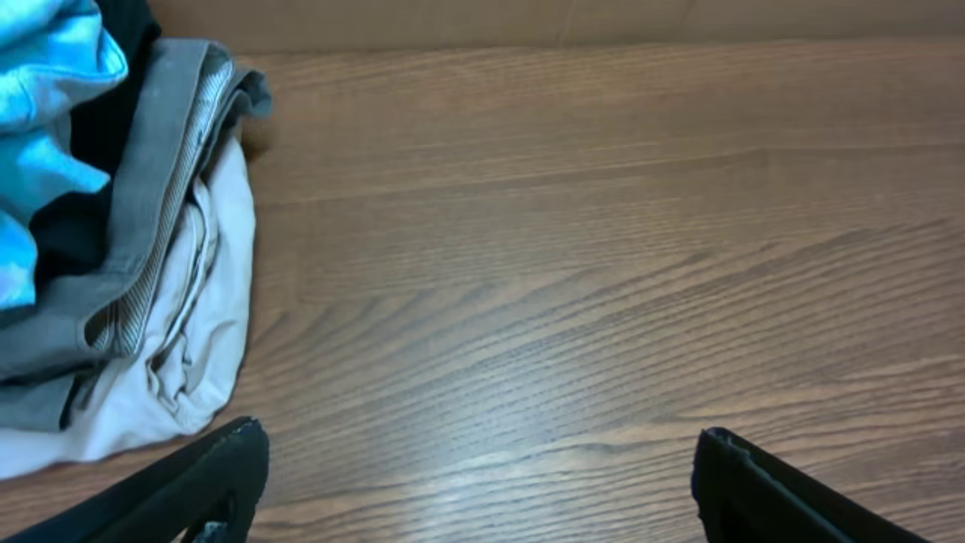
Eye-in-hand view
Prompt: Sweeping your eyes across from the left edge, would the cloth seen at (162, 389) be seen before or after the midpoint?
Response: before

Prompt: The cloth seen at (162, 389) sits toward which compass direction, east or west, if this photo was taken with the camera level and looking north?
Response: west

